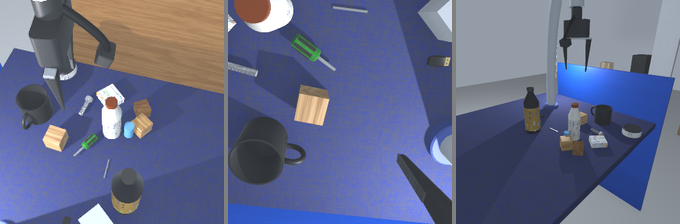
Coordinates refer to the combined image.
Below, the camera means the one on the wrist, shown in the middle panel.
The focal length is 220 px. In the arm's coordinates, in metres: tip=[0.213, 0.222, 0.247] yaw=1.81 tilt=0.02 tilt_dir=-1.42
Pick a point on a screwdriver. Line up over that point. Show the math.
Screwdriver: pixel (308, 50)
Spot straight below the gripper: (309, 61)
Gap right in the image ≈ -0.002 m
Gap up in the image ≈ 0.021 m
Image right, in the arm's axes = (cos(yaw), sin(yaw)) = (cos(1.81), sin(1.81)) = (-0.237, 0.972)
Image up, in the arm's axes = (-sin(yaw), cos(yaw)) = (-0.972, -0.237)
Move = gap right * image right + gap up * image up = -0.002 * (-0.237, 0.972) + 0.021 * (-0.972, -0.237) = (-0.020, -0.007) m
Goal = tip + move = (0.213, 0.222) + (-0.020, -0.007) = (0.193, 0.215) m
Length of the move = sqrt((-0.020)^2 + (-0.007)^2) = 0.021 m
Lined up before the move (within 0.02 m)? 0.021 >= 0.02, so no
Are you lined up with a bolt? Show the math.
Bolt: pixel (235, 67)
Spot straight below the gripper: (309, 61)
Gap right in the image ≈ -0.121 m
Gap up in the image ≈ -0.005 m
Image right, in the arm's axes = (cos(yaw), sin(yaw)) = (cos(1.81), sin(1.81)) = (-0.237, 0.972)
Image up, in the arm's axes = (-sin(yaw), cos(yaw)) = (-0.972, -0.237)
Move = gap right * image right + gap up * image up = -0.121 * (-0.237, 0.972) + (-0.005) * (-0.972, -0.237) = (0.034, -0.116) m
Goal = tip + move = (0.213, 0.222) + (0.034, -0.116) = (0.247, 0.106) m
Length of the move = sqrt(0.034^2 + (-0.116)^2) = 0.121 m
Lined up (within 0.02 m)? 0.121 >= 0.02, so no
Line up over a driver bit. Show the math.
Driver bit: pixel (349, 9)
Spot straight below the gripper: (309, 61)
Gap right in the image ≈ 0.062 m
Gap up in the image ≈ 0.078 m
Image right, in the arm's axes = (cos(yaw), sin(yaw)) = (cos(1.81), sin(1.81)) = (-0.237, 0.972)
Image up, in the arm's axes = (-sin(yaw), cos(yaw)) = (-0.972, -0.237)
Move = gap right * image right + gap up * image up = 0.062 * (-0.237, 0.972) + 0.078 * (-0.972, -0.237) = (-0.091, 0.042) m
Goal = tip + move = (0.213, 0.222) + (-0.091, 0.042) = (0.122, 0.264) m
Length of the move = sqrt((-0.091)^2 + 0.042^2) = 0.100 m
Lined up before the move (within 0.02 m)? 0.100 >= 0.02, so no
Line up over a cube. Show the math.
Cube: pixel (312, 104)
Spot straight below the gripper: (309, 61)
Gap right in the image ≈ 0.003 m
Gap up in the image ≈ -0.059 m
Image right, in the arm's axes = (cos(yaw), sin(yaw)) = (cos(1.81), sin(1.81)) = (-0.237, 0.972)
Image up, in the arm's axes = (-sin(yaw), cos(yaw)) = (-0.972, -0.237)
Move = gap right * image right + gap up * image up = 0.003 * (-0.237, 0.972) + (-0.059) * (-0.972, -0.237) = (0.057, 0.017) m
Goal = tip + move = (0.213, 0.222) + (0.057, 0.017) = (0.270, 0.239) m
Length of the move = sqrt(0.057^2 + 0.017^2) = 0.059 m
Lined up before the move (within 0.02 m)? 0.059 >= 0.02, so no
